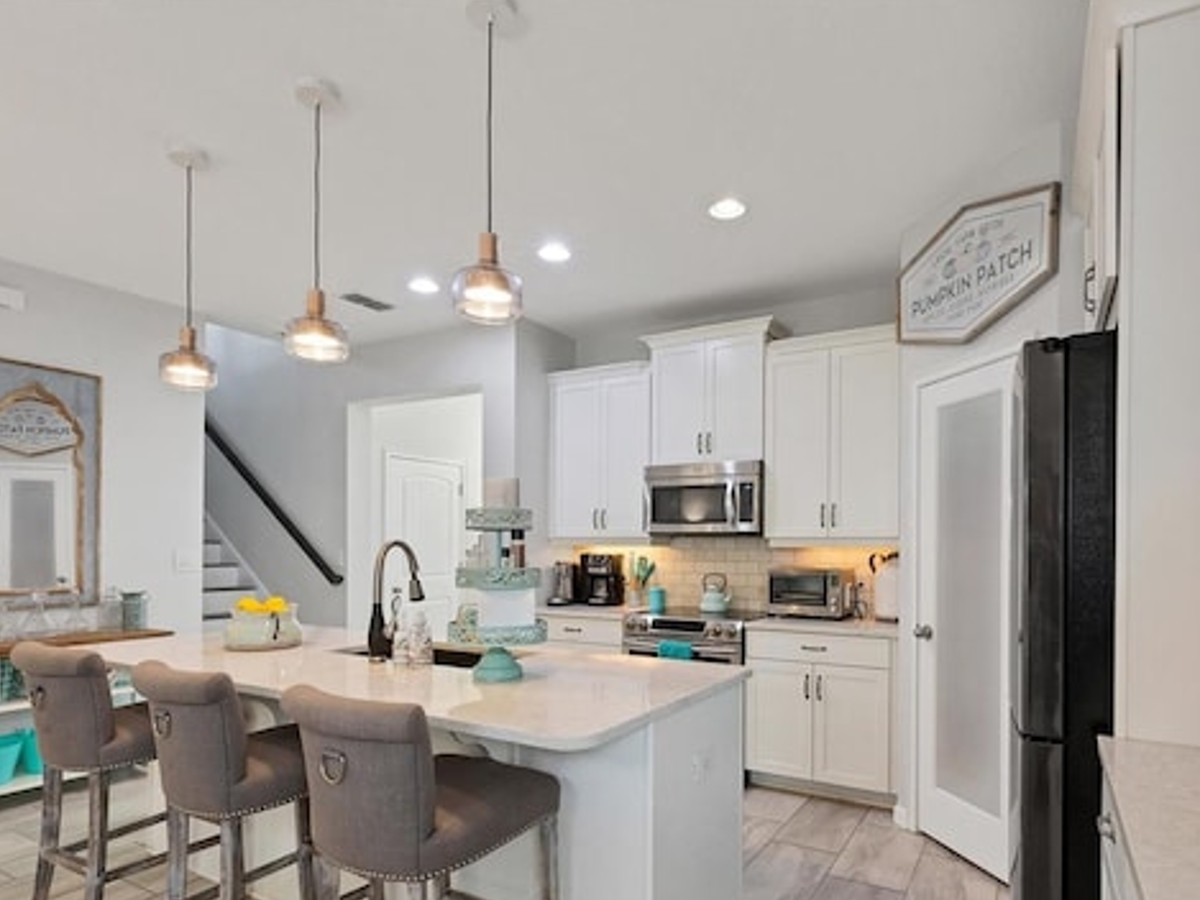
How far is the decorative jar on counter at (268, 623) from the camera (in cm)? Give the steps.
Endpoints: (225, 627), (301, 627)
Physical span ≈ 29.4 cm
Span in the image = 301 - 225 = 76 px
Focal length ≈ 710 px
Depth = focal length · physical span / span in the image = 710 · 29.4 / 76 = 274.7 cm
